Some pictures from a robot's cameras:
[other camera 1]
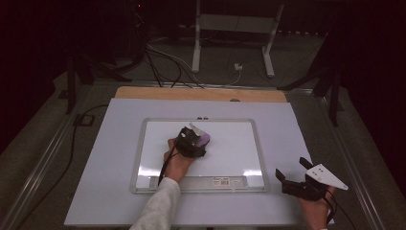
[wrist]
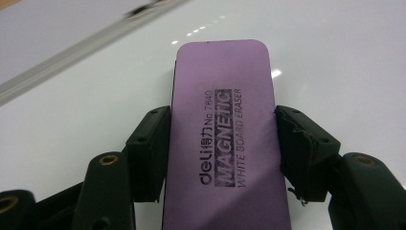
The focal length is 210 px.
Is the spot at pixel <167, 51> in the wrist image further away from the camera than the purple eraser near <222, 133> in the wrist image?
Yes.

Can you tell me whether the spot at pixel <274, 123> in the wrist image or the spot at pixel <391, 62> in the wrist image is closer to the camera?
spot at pixel <274, 123> in the wrist image

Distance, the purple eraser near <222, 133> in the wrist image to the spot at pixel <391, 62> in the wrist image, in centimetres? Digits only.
13.1

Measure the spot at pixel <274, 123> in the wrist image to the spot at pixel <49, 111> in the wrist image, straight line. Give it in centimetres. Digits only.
14.7

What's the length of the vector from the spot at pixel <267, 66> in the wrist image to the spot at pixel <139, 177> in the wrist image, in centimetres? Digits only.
7.3

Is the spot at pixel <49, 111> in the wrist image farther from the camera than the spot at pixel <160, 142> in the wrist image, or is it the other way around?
spot at pixel <49, 111> in the wrist image

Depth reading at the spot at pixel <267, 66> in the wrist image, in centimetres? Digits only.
9.7

